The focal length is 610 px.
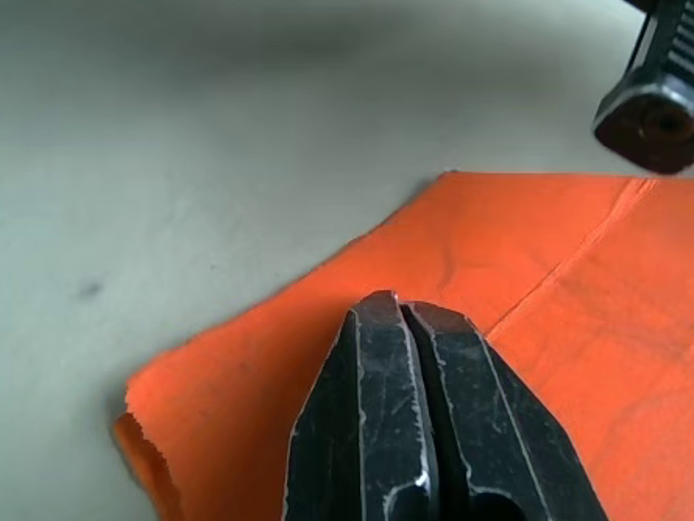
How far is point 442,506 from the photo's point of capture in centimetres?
6.1

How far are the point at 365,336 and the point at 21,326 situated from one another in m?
0.067

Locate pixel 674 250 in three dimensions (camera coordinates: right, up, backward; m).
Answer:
(0.061, 0.002, -0.111)

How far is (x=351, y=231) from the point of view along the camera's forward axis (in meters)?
0.117

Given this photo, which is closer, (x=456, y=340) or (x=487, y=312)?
(x=456, y=340)

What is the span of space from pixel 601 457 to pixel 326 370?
4.9 cm

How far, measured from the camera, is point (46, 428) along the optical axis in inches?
3.87

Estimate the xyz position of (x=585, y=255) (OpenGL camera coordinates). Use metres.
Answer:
(0.044, 0.001, -0.111)

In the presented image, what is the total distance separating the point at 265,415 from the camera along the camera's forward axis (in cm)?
9.6

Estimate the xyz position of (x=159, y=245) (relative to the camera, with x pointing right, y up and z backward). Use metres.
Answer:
(-0.035, 0.003, -0.115)

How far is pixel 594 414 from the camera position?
0.097 m

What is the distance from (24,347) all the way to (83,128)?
48 millimetres

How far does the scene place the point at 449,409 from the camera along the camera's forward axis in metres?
0.066

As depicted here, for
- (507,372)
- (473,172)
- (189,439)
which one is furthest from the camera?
(473,172)

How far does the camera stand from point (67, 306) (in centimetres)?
10.9

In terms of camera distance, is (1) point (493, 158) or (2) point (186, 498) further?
(1) point (493, 158)

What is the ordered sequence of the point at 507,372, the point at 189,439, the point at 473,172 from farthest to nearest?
the point at 473,172 → the point at 189,439 → the point at 507,372

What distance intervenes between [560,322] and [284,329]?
0.048 meters

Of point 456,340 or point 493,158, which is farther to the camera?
point 493,158

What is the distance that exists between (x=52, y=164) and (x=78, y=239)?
2.0 centimetres

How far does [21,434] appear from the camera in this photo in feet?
0.322

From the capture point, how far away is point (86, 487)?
0.305 ft

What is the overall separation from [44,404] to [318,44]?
0.305 feet
